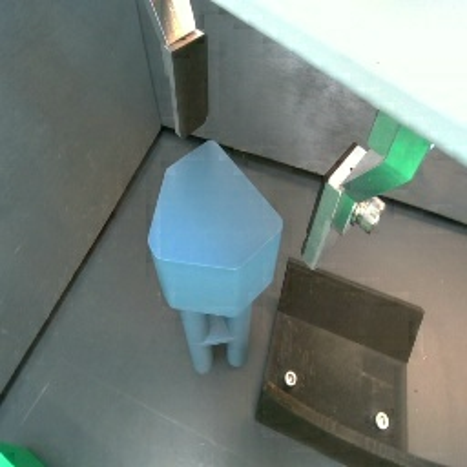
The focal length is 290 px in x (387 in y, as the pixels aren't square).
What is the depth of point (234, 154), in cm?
38.4
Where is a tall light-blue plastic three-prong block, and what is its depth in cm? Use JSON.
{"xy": [214, 239], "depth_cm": 13.9}
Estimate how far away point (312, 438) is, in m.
0.212
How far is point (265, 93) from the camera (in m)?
0.357
